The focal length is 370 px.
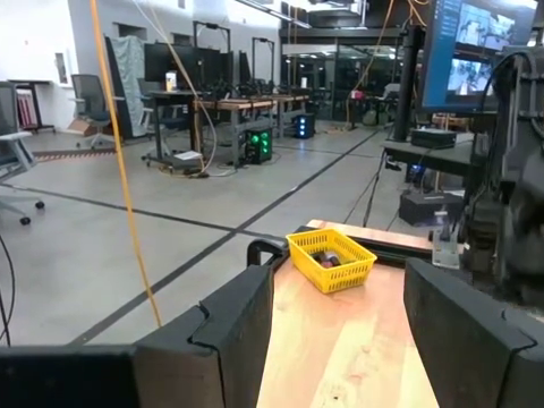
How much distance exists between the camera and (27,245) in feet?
9.138

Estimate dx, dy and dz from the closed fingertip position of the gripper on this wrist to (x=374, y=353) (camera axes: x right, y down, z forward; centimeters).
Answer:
(12.1, 18.4, 37.9)

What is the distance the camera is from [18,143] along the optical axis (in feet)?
10.182

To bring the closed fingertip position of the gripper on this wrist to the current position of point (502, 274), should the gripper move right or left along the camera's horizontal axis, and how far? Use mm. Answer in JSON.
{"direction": "right", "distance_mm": 226}

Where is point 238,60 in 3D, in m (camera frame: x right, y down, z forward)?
(-0.500, -2.209, 5.734)

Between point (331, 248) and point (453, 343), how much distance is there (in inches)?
26.89

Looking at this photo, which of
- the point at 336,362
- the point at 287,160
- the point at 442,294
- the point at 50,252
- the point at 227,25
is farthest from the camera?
the point at 227,25

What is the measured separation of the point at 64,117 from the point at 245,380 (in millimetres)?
7479

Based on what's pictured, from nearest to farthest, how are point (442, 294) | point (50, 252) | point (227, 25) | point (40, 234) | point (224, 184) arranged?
1. point (442, 294)
2. point (50, 252)
3. point (40, 234)
4. point (224, 184)
5. point (227, 25)

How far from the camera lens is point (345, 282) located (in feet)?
2.060

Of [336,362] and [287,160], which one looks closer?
[336,362]

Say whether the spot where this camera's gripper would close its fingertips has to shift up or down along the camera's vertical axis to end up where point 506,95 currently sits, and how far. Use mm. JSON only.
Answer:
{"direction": "up", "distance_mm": 189}

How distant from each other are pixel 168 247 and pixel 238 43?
177.66 inches

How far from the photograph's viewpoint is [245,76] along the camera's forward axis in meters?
5.754

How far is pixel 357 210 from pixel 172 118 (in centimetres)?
284.8

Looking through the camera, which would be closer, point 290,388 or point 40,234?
point 290,388

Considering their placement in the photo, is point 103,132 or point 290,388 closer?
point 290,388

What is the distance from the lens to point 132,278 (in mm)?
2352

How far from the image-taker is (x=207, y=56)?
488.8 cm

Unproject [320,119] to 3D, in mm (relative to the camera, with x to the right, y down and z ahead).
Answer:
(898, -1547, 6707)

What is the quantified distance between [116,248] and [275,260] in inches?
91.66

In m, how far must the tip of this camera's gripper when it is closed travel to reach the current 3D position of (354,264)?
0.530

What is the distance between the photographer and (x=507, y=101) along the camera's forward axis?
0.537 meters

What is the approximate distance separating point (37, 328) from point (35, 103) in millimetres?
5890

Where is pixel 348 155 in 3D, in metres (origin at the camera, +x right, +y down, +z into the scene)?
(1.165, -0.725, 5.479)

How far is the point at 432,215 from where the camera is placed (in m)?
3.110

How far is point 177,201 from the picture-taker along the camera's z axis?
3660 millimetres
